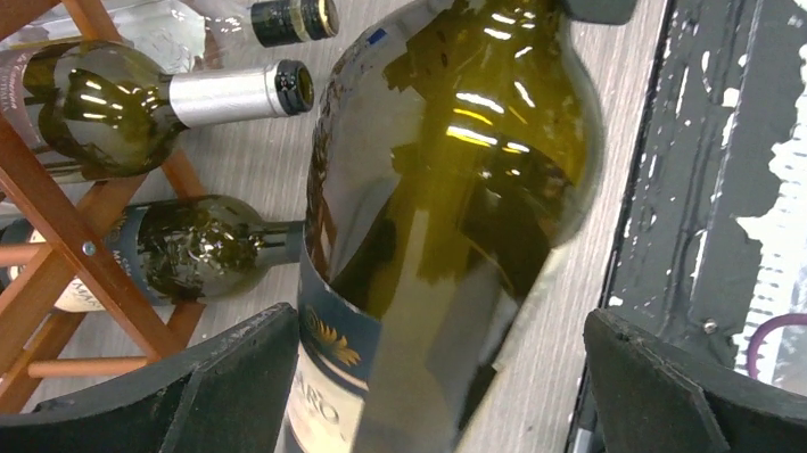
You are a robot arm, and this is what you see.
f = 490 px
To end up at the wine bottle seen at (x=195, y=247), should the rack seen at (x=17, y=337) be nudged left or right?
right

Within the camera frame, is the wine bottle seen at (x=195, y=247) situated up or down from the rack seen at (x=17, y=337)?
up

